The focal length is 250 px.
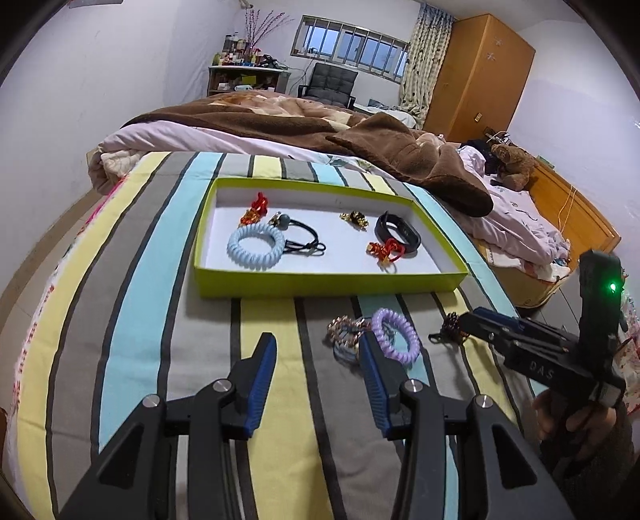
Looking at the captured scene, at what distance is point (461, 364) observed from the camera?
0.645 feet

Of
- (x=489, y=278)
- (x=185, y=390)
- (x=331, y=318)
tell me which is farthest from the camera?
(x=489, y=278)

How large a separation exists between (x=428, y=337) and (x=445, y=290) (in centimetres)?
7.8

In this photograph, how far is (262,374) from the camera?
91 mm

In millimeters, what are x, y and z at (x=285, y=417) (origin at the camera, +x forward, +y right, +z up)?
(139, -19, -91)

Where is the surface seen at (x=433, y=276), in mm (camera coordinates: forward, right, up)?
(229, 118, -1)

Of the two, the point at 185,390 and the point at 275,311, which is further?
the point at 275,311

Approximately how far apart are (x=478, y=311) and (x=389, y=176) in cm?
48.4

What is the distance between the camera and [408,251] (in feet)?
0.950

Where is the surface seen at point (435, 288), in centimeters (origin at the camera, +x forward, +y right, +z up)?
(25.1, 13.3, -1.4)

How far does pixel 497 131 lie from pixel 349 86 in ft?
4.897

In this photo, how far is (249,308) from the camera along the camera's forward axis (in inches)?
7.46

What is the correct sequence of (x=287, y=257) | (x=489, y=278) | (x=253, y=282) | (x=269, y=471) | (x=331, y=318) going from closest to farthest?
(x=269, y=471), (x=253, y=282), (x=331, y=318), (x=287, y=257), (x=489, y=278)

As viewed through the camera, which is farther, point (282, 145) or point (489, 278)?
point (282, 145)

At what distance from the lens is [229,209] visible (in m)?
0.270

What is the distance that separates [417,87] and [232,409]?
282.3 cm

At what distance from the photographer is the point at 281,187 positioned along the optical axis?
28.6cm

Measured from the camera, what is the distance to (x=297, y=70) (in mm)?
1917

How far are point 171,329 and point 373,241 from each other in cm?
23.6

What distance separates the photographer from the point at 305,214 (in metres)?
0.296

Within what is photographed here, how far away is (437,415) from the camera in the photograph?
60 millimetres

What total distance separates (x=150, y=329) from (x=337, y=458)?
0.160m

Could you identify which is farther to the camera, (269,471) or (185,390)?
(185,390)
